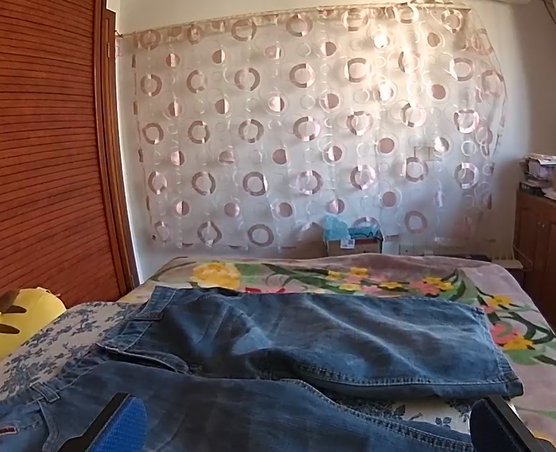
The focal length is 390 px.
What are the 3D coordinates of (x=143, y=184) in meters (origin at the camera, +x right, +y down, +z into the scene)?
(-0.843, -0.277, 2.340)

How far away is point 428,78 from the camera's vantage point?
6.334ft

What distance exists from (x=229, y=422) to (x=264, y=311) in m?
0.210

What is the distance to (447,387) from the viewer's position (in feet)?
1.005

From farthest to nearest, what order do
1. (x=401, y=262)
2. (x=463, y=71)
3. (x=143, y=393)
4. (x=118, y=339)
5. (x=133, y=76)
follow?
(x=133, y=76) → (x=463, y=71) → (x=401, y=262) → (x=118, y=339) → (x=143, y=393)

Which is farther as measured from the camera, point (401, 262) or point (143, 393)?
point (401, 262)

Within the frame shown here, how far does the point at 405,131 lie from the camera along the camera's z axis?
2.022 m

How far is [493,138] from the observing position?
1.915m

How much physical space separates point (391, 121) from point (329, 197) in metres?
0.551

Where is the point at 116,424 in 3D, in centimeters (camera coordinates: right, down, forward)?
(-4.5, 5.1, 8.8)

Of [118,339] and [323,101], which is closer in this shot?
[118,339]

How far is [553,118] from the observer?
1.818 metres

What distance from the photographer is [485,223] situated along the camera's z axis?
201.0cm

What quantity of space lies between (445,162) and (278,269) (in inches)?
46.28

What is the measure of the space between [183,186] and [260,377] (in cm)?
207.0

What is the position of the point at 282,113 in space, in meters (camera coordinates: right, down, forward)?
(0.019, -0.630, 2.123)

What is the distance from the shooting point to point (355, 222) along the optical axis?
2.169 metres

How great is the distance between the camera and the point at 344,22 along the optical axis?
195.9 cm

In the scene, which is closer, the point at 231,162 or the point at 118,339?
the point at 118,339

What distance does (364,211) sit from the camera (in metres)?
2.154

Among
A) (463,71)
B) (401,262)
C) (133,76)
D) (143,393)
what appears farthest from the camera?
(133,76)

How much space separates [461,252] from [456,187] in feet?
1.252

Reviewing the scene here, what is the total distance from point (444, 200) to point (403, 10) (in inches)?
44.11
